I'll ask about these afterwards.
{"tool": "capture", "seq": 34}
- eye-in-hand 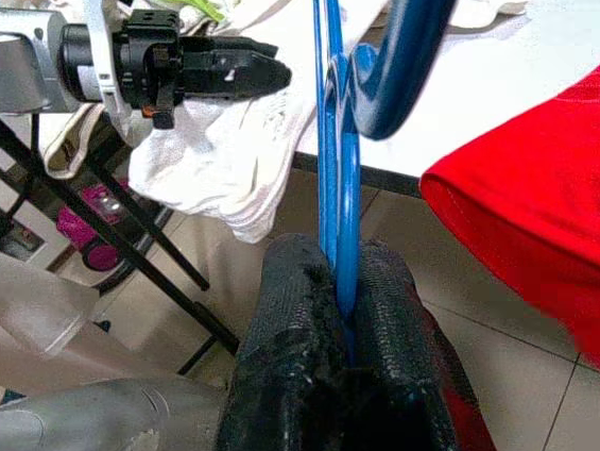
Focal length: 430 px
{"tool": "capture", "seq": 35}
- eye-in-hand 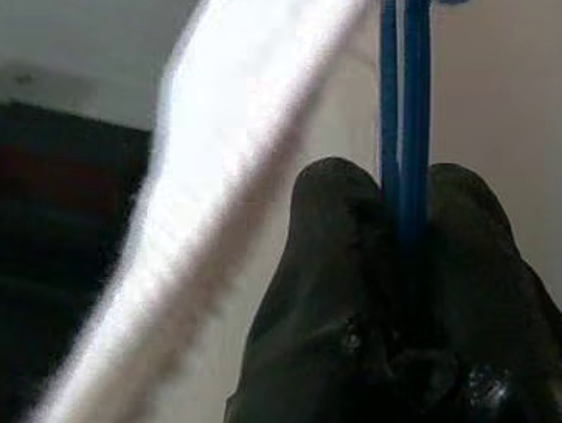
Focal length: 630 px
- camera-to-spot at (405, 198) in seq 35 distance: 7.4 centimetres
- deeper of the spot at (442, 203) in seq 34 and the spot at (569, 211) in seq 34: The spot at (442, 203) in seq 34
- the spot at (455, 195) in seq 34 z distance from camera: 20.3 centimetres
